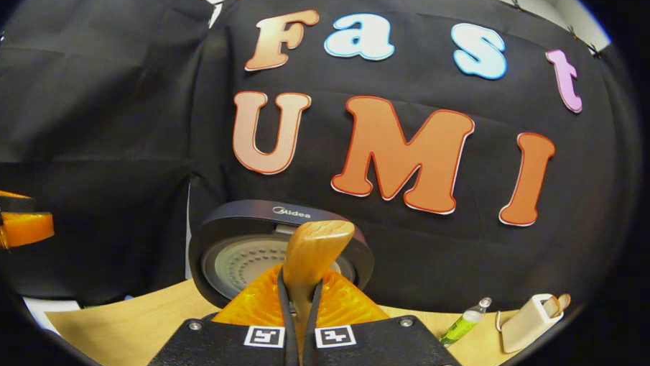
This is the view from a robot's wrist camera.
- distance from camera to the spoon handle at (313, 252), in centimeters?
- It's roughly 10.8 cm from the lens.
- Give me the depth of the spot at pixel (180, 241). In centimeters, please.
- The depth is 96.0 cm.
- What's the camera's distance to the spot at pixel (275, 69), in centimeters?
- About 72.9 cm.
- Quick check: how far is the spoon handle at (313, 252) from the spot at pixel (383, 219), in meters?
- Roughly 0.563 m in a straight line.
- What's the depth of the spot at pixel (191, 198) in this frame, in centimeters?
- Roughly 98.1 cm.
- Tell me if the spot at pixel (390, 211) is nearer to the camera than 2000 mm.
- Yes
